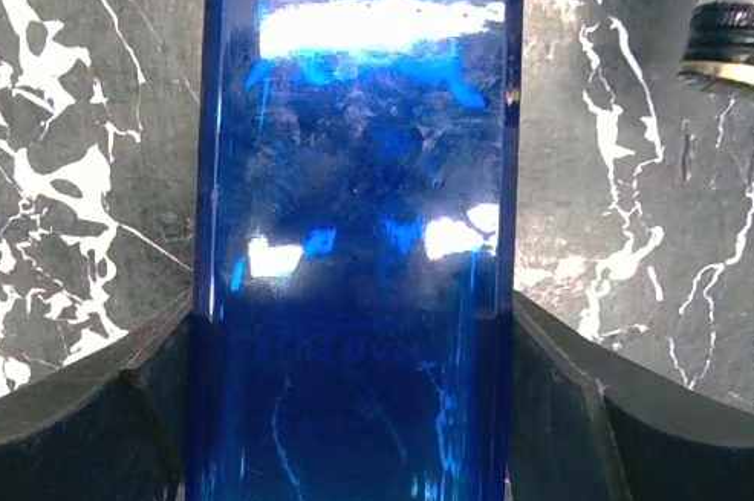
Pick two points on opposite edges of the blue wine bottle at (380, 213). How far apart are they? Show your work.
Actual size ≈ 6.0 cm
Edges: (197, 208), (513, 218)
Size in pixels = √((513 − 197)² + (218 − 208)²) = 316 px
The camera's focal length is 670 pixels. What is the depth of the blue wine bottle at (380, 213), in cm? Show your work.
Depth = focal length × actual size / size in pixels = 670 × 6.0 / 316 = 12.7 cm
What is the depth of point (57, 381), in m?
0.094
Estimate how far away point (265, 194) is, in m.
0.125
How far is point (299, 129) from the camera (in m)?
0.125
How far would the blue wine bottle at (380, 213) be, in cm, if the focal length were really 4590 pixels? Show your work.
Depth = focal length × actual size / size in pixels = 4590 × 6.0 / 316 = 87.2 cm
